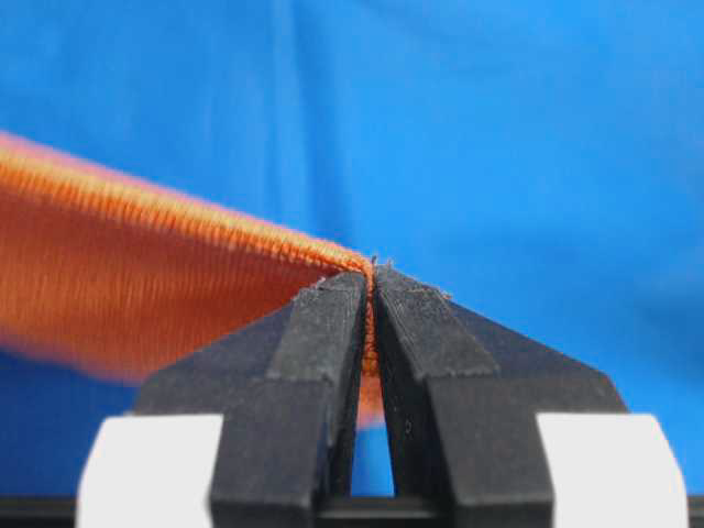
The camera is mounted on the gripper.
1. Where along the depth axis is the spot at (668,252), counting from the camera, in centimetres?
34 cm from the camera.
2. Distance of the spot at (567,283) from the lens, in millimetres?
Its depth is about 329 mm.
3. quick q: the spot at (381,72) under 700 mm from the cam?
Yes
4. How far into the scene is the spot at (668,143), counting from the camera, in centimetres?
Roughly 36 cm.
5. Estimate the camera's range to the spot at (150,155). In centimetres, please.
About 33 cm.
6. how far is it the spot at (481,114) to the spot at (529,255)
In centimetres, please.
roughly 8 cm
